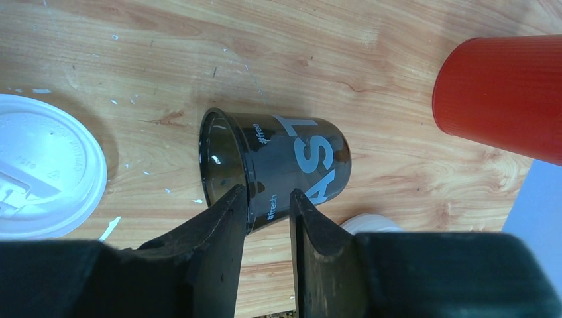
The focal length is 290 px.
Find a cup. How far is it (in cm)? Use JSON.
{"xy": [278, 154], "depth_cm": 16.6}
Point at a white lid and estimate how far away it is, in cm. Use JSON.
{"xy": [53, 168], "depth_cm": 18.1}
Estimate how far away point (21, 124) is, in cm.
16.9
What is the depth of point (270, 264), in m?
0.286
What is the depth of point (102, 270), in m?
0.037
